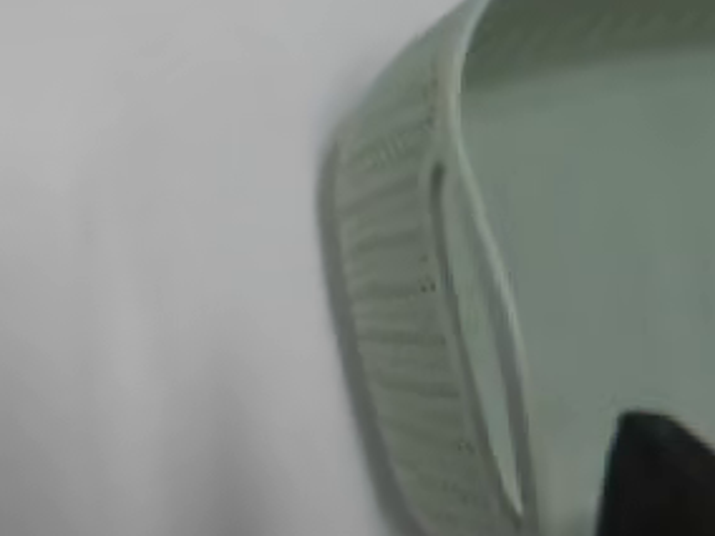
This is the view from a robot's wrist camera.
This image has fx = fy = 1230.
**Kindly provide the distance between the spot at pixel (270, 217) and the spot at pixel (195, 142). Use cm.**
2.7

**depth from camera for the spot at pixel (195, 142)
Use cm.**
30.3

**please estimate depth for the spot at pixel (8, 268)
Use cm.**
28.0

**camera to the spot at pixel (368, 295) distance pls
Use cm.**
28.6

**Give me the range from the camera to the spot at pixel (711, 524). Use cm.**
9.9

